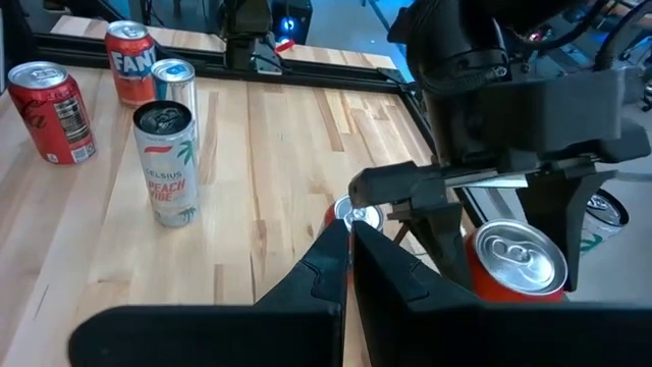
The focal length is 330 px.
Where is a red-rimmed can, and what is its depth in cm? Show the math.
Pixel: (517, 261)
Endpoints: (469, 260), (564, 260)
Apparent span = 564 - 469 = 95 px
True span: about 5.8 cm
Distance from the camera = focal length * true span / apparent span = 330 * 5.8 / 95 = 20.1 cm
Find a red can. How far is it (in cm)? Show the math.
Pixel: (127, 39)
Endpoints: (111, 67), (155, 58)
Apparent span = sqrt((155 - 111)^2 + (67 - 58)^2) = 45 px
True span: about 6.5 cm
Distance from the camera = focal length * true span / apparent span = 330 * 6.5 / 45 = 47.7 cm
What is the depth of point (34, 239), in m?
0.371
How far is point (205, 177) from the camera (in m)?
0.487
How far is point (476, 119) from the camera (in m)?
0.195
